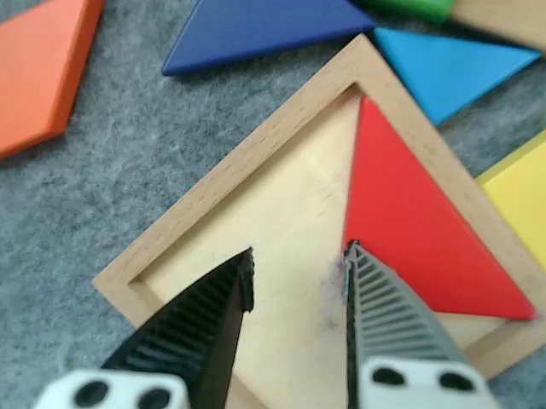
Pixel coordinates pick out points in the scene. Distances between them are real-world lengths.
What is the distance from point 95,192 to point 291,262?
75 mm

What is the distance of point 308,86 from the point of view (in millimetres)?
119

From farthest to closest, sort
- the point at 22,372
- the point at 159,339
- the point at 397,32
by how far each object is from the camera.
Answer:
the point at 22,372
the point at 397,32
the point at 159,339

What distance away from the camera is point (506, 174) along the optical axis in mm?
121

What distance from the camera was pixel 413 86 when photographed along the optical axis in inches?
4.61

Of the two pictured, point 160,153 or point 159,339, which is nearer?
point 159,339

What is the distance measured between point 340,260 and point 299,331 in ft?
0.105

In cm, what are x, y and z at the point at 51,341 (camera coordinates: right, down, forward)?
(-8.8, 5.4, 15.4)

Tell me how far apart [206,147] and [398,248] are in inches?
2.90

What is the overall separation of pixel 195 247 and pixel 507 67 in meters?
0.115

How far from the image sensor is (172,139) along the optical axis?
133 millimetres

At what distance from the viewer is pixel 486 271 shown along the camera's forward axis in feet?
0.423

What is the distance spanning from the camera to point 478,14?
0.110 m

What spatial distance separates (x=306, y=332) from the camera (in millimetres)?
145

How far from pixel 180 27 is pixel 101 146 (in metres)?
0.049

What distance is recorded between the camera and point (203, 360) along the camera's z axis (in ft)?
0.278

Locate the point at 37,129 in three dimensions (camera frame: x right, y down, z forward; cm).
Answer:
(-7.6, -2.5, 12.4)

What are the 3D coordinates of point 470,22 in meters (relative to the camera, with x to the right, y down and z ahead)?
(0.057, -0.053, 0.111)

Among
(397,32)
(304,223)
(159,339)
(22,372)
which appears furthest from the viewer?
(22,372)

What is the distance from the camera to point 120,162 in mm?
136

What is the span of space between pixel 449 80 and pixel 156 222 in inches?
4.08

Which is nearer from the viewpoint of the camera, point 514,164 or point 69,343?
point 514,164

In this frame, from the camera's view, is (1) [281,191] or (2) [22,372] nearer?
(1) [281,191]
